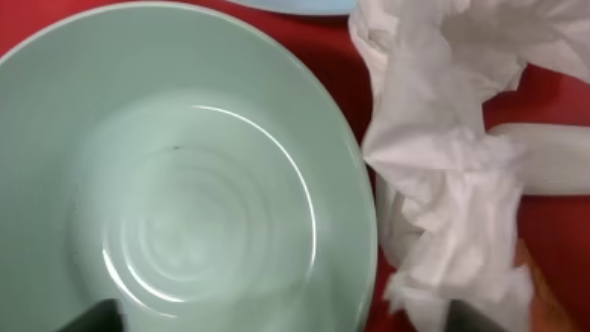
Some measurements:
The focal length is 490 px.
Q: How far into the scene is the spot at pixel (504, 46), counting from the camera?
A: 5.1 inches
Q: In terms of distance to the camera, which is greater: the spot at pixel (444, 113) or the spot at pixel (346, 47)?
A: the spot at pixel (346, 47)
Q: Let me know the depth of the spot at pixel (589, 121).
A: 6.2 inches
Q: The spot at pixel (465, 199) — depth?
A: 4.0 inches
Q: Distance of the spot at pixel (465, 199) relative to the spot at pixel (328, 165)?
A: 1.6 inches
